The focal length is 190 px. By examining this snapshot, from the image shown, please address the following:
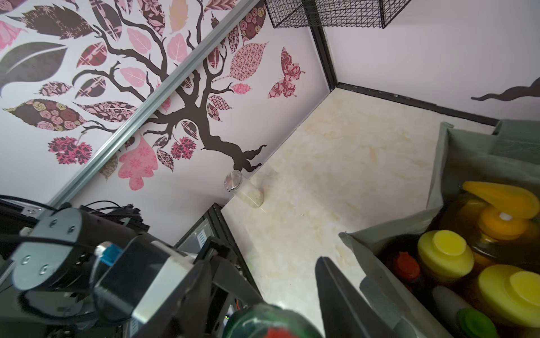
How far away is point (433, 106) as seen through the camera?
0.570m

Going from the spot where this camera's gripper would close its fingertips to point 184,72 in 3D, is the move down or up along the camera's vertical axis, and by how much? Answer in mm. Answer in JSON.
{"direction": "up", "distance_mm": 292}

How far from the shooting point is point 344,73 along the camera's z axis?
77.1cm

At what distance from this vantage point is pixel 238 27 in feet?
1.930

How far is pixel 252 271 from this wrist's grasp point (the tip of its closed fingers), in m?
0.557

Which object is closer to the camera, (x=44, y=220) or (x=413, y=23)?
(x=44, y=220)

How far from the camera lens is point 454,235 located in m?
0.231

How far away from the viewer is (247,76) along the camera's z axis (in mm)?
669

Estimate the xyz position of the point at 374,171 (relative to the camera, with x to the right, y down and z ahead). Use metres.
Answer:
(0.329, 0.023, 0.558)

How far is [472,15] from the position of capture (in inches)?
15.44

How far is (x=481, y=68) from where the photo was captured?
438 millimetres

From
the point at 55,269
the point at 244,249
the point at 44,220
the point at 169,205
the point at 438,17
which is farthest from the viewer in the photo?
the point at 169,205

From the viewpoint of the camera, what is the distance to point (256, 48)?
2.116 ft

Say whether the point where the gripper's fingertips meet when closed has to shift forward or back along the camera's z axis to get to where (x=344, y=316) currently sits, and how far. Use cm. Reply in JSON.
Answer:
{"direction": "back", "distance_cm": 3.4}

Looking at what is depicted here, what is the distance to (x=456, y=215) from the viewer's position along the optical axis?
0.275m

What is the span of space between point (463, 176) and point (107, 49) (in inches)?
28.98

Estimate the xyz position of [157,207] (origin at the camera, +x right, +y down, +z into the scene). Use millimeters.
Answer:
(-398, 156, 710)

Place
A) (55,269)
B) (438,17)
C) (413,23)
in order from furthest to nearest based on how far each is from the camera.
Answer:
(413,23), (438,17), (55,269)

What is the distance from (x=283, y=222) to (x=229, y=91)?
1.492 feet

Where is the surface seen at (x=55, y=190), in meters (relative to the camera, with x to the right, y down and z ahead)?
(-0.576, 0.074, 0.523)

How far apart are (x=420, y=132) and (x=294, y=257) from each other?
0.499m

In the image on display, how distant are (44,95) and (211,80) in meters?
0.398

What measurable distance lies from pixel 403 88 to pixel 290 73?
39.1cm

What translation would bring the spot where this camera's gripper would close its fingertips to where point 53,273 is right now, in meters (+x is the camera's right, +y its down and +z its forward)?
(-0.160, 0.028, 0.048)

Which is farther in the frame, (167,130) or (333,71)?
(333,71)

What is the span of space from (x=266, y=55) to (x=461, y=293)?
0.714 meters
